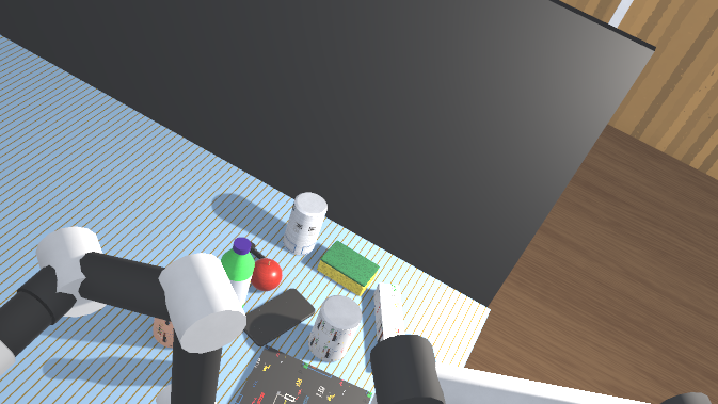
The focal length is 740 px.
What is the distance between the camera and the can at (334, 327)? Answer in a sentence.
I'd say 1.27 m.
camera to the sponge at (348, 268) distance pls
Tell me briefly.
Approximately 1.46 m.
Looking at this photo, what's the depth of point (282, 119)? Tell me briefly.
1.77 m, roughly.
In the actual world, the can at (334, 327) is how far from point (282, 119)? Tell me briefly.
Just about 0.66 m.
